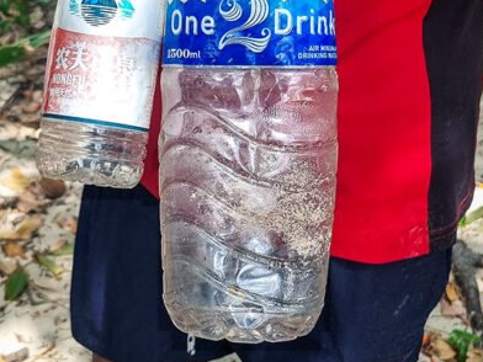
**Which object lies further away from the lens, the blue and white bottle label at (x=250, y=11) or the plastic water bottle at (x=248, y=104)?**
the plastic water bottle

